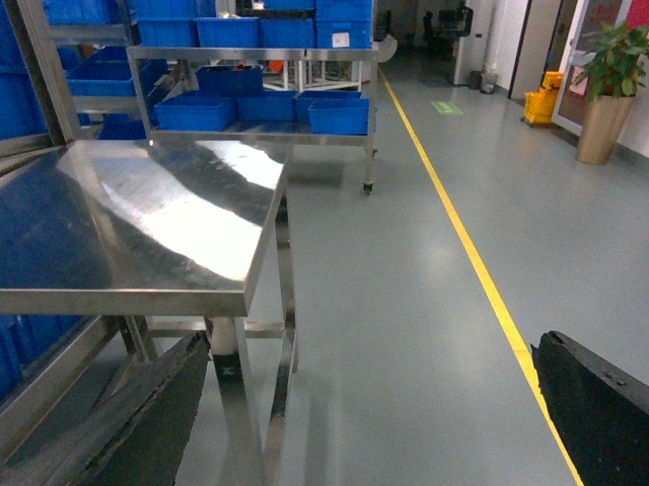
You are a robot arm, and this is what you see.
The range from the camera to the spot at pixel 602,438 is 7.9 cm.
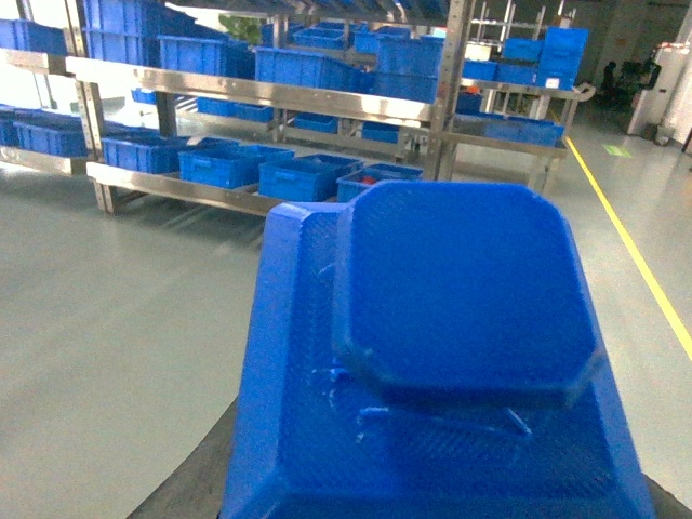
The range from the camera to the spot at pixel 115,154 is 237.0 cm.
